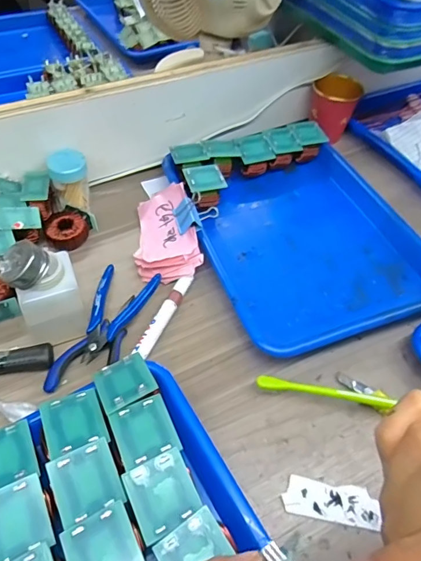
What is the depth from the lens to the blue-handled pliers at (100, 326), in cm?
42.4
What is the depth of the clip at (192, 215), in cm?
50.6
